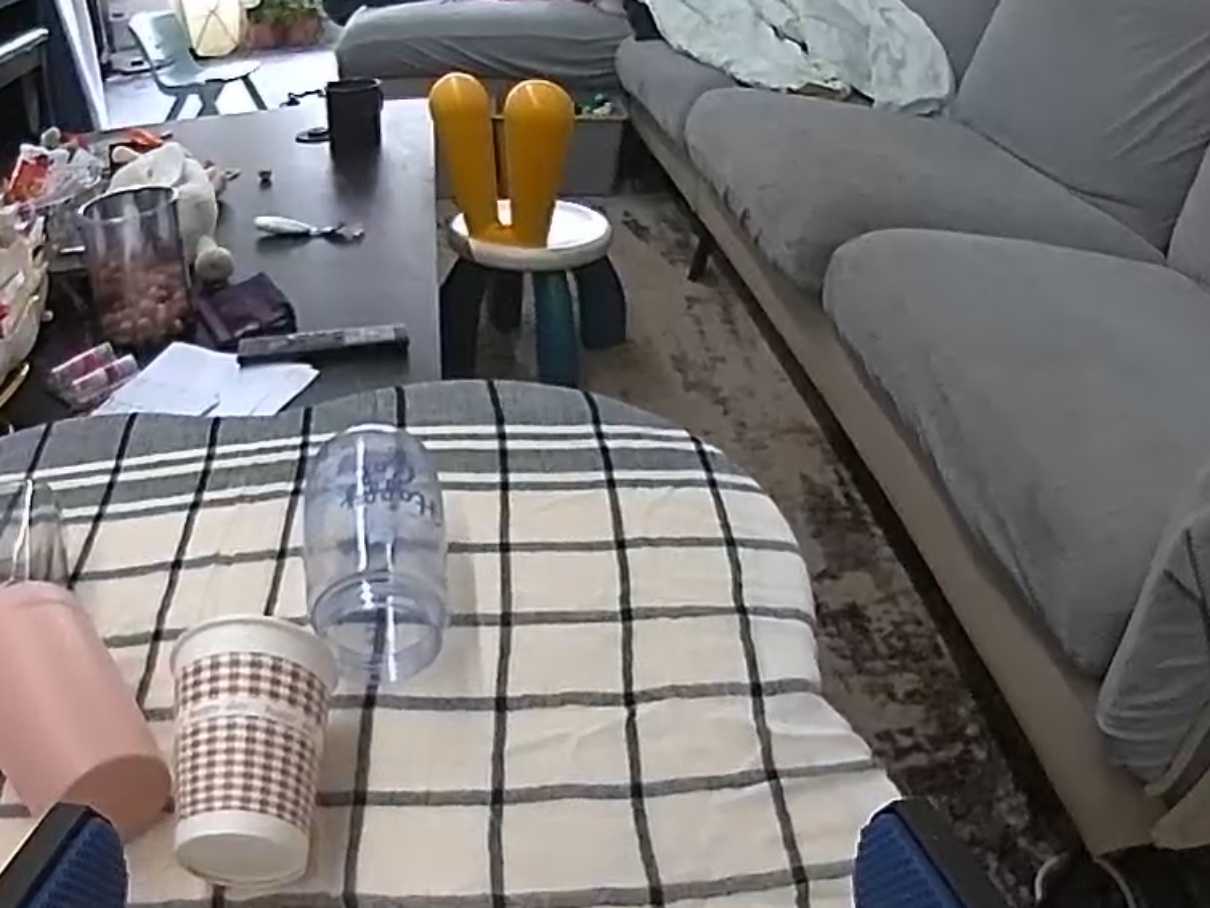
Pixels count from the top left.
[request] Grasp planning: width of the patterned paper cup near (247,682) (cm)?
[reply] 5.7 cm.
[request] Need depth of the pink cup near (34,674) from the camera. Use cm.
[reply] 37.7 cm.
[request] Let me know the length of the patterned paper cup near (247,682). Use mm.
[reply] 107 mm.
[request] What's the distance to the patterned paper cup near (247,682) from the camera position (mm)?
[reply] 375 mm.
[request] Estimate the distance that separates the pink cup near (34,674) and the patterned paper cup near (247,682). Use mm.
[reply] 94 mm.
